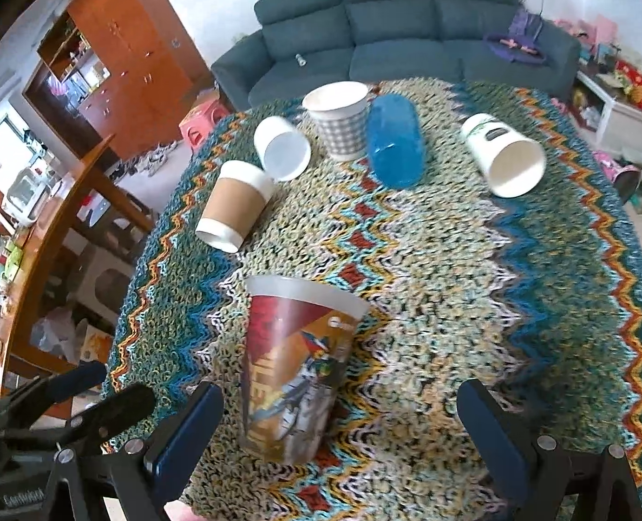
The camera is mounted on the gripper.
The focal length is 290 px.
1. Camera distance of the brown-sleeved paper cup at <237, 202>? (in centimeters) Answer in JSON.
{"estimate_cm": 28.0}
2. is the blue cup at <394, 140> further away than 10 cm from cam
Answer in JSON.
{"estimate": true}
3. Which object lies further away from the lens, the spot at <517, 404> or the white printed cup at <506, 158>? Answer in JSON.
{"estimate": "white printed cup at <506, 158>"}
4. Tell me how far into the scene the grey checked cup at <341, 114> sits, measured from the camera. (in centimeters) Answer in JSON.
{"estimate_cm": 27.4}
5. Camera distance of the zigzag knitted tablecloth at <499, 298>? (in centimeters) Answer in JSON.
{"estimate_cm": 19.9}
